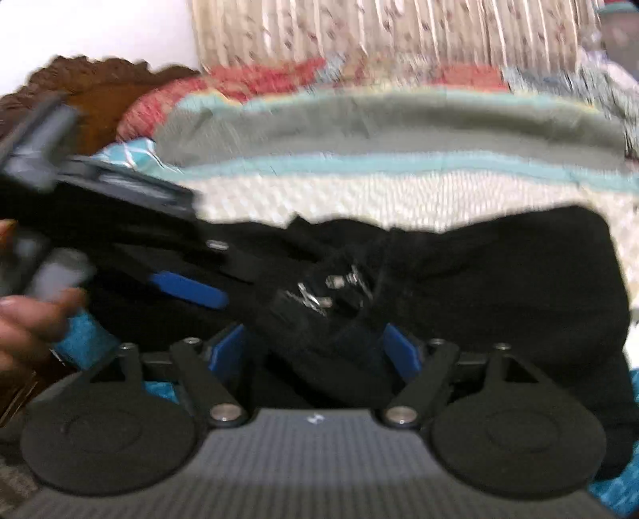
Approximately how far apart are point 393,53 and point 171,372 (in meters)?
1.45

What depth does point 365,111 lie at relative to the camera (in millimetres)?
657

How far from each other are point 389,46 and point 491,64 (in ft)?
1.55

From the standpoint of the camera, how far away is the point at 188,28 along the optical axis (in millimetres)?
1219

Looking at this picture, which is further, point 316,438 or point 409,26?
point 409,26

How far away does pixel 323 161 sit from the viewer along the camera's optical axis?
66.5cm

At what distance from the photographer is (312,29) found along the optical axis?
1.13m

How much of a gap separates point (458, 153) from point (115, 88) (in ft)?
4.23

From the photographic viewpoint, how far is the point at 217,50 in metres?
1.35

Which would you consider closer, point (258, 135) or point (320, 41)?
point (258, 135)

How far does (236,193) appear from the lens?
0.63 m

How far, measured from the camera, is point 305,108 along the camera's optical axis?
0.74 metres

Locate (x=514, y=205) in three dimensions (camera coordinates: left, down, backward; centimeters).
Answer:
(-28.4, -7.2, -34.8)

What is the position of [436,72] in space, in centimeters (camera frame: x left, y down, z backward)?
(-44.1, -66.1, -85.3)

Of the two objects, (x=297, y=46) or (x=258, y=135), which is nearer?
(x=258, y=135)

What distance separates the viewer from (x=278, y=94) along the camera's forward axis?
104.7 cm

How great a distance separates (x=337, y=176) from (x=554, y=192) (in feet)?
1.34

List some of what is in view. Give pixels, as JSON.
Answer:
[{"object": "pants", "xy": [499, 288]}]
